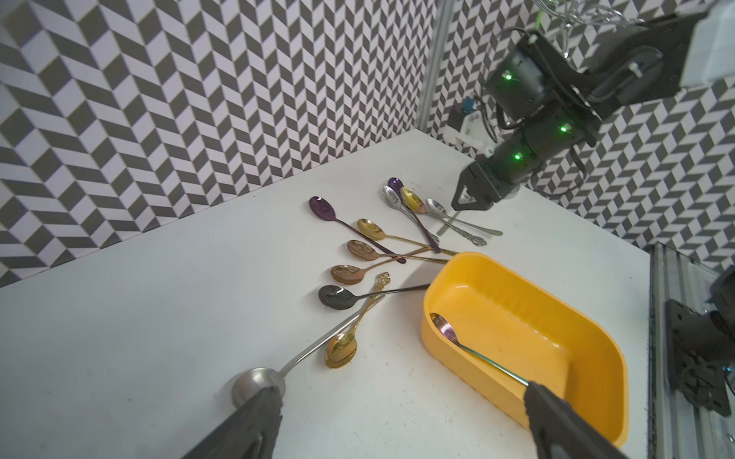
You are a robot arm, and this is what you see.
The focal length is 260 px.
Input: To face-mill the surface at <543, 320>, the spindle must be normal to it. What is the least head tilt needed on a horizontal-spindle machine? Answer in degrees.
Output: 10
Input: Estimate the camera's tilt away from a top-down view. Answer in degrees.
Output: 49
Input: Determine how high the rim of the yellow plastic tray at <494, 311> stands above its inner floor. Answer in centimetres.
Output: 6
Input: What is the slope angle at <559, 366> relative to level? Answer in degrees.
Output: 4
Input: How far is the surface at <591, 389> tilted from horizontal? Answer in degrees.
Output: 77
